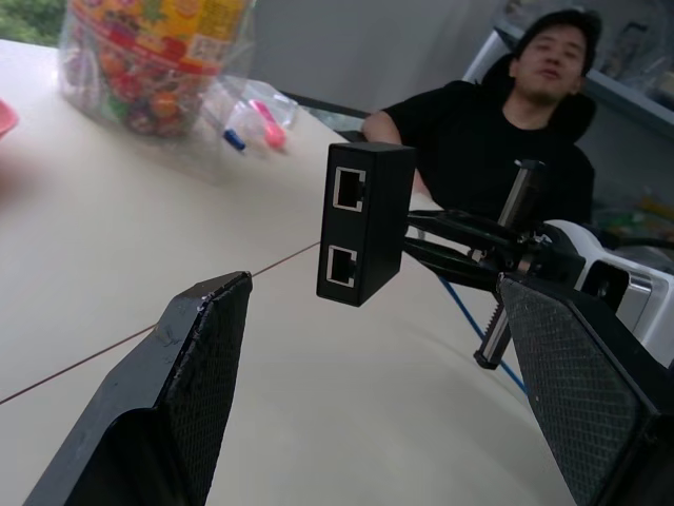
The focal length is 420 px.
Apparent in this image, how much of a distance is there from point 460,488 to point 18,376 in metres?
0.238

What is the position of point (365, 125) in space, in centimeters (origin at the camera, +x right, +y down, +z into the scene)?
(7.9, -33.9, 108.3)

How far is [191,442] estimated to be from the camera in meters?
0.066

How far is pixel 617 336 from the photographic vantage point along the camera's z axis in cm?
6.8

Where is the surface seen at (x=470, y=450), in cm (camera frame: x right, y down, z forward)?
(9.0, 13.0, 27.4)

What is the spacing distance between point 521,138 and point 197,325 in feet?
3.494

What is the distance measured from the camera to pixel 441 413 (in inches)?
11.44

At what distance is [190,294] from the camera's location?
8.1cm

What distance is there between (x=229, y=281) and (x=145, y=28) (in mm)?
325

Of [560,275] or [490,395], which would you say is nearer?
[560,275]

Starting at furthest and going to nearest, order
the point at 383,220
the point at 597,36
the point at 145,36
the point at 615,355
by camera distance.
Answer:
the point at 597,36
the point at 145,36
the point at 383,220
the point at 615,355

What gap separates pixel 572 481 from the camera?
7.0 cm

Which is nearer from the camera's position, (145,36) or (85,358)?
(85,358)

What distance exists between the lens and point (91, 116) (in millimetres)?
369

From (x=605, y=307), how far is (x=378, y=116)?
3.503 feet

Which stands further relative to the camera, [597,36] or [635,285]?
[597,36]

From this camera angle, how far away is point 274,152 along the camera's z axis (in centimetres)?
54.0

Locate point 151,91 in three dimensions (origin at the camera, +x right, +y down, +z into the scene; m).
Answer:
(-0.159, -0.143, 0.356)

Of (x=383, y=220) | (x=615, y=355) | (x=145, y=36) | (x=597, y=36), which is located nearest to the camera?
(x=615, y=355)

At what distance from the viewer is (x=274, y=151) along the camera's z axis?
1.783 ft

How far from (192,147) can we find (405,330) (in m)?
0.280

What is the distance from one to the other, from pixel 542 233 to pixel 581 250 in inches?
0.88

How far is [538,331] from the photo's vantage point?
8.5 centimetres
